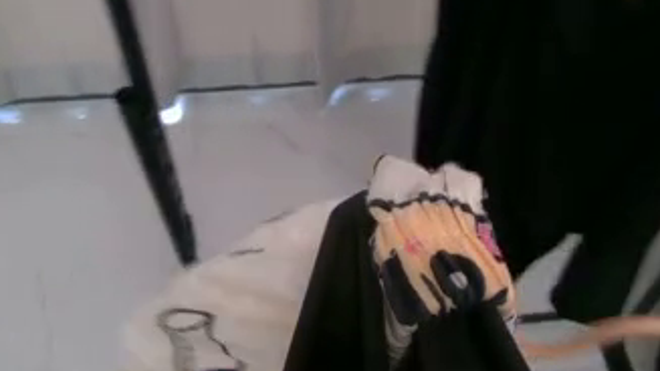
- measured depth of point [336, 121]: 1.62 meters.
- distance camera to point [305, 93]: 1.67 meters.
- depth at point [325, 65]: 1.56 meters.
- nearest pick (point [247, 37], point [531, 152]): Point [531, 152].
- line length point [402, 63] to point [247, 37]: 0.39 meters.
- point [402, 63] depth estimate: 1.66 meters.
